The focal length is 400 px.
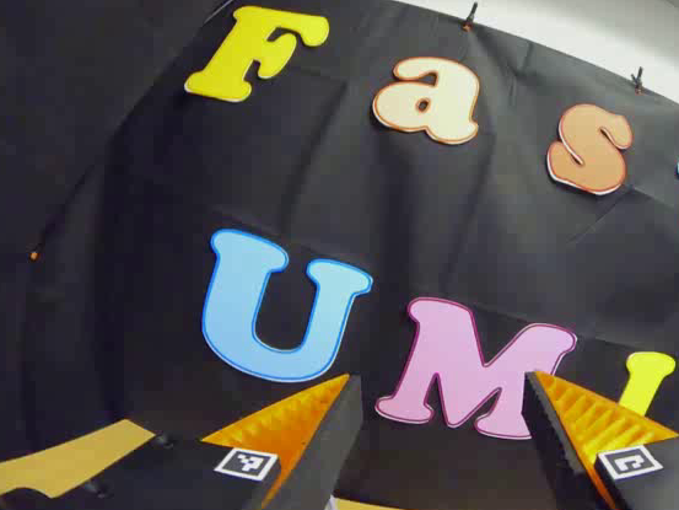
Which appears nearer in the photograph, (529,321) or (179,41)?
(529,321)

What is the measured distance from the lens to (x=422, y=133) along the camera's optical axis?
700mm

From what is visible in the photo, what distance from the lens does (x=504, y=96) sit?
0.71m

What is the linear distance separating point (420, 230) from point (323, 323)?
0.25m

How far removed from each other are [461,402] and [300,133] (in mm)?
637

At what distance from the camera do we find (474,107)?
70.6 cm

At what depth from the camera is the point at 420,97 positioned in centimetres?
72.4

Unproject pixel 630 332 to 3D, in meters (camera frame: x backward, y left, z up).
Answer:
(-0.566, -0.518, -0.184)

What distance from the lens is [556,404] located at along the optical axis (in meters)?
0.11

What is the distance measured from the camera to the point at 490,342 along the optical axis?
614mm

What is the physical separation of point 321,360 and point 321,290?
138 mm

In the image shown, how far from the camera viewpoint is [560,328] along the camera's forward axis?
1.943 feet

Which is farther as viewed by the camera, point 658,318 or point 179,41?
point 179,41

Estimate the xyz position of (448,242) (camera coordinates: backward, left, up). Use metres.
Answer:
(-0.651, -0.186, 0.023)

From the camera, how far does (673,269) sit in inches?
22.07

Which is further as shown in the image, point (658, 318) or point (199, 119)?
point (199, 119)

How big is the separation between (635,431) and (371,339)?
1.932 ft

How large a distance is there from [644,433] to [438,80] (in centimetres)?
82.1

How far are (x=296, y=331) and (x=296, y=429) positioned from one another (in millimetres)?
573

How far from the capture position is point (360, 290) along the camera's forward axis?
2.189 feet

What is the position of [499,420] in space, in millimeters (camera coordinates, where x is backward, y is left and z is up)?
(-598, -258, -343)
